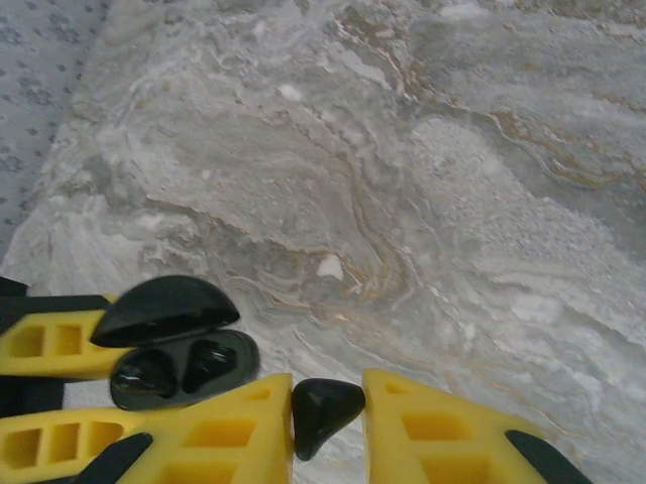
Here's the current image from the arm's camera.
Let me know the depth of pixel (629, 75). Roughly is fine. 0.23m
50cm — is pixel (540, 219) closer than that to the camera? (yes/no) yes
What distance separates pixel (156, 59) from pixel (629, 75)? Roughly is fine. 0.51m
